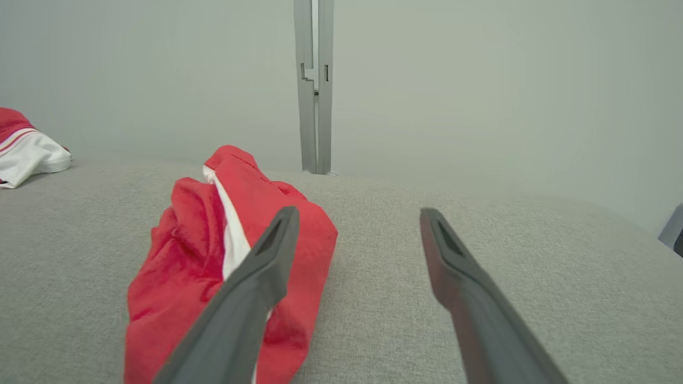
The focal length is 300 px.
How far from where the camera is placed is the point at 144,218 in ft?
1.149

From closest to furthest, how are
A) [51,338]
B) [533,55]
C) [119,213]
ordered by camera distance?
[51,338], [119,213], [533,55]

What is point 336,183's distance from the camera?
45.5cm

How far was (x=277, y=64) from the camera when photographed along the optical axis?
68.9cm

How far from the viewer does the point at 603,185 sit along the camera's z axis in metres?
0.737

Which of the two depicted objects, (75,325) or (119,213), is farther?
(119,213)

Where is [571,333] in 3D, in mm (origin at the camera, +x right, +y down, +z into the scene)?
(185, 113, 235)

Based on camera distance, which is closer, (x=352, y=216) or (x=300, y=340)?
(x=300, y=340)

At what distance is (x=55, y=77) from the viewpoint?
75.1cm

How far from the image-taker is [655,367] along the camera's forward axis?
0.693 feet

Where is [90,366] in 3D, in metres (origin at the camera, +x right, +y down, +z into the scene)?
(-0.173, 0.121, 0.206)

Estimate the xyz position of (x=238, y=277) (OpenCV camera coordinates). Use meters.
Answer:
(-0.026, 0.022, 0.079)

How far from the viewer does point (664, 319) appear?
0.250 metres

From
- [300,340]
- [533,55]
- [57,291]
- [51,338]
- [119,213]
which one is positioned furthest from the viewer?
[533,55]

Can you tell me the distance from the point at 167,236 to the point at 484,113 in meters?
0.689

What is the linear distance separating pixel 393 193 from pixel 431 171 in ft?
1.222

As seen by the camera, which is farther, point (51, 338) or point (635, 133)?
point (635, 133)

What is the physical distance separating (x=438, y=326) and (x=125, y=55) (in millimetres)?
867

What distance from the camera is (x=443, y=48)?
2.084 feet

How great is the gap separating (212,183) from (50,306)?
0.176 meters

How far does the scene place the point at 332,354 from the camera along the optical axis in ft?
0.712

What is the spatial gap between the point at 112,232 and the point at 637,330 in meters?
0.507

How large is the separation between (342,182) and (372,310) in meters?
0.241
